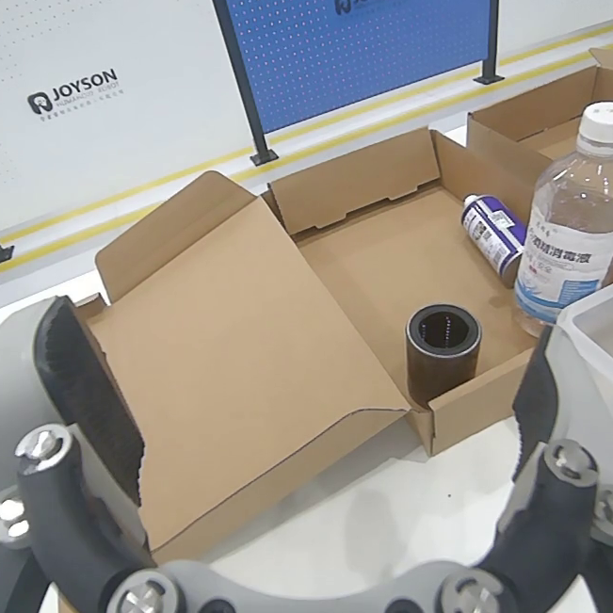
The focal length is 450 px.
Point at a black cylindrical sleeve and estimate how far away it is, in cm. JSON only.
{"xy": [442, 349], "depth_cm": 29.9}
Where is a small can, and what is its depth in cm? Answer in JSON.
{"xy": [490, 230], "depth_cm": 42.1}
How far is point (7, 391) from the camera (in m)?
0.086
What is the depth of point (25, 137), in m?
2.063
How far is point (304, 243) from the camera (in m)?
0.519
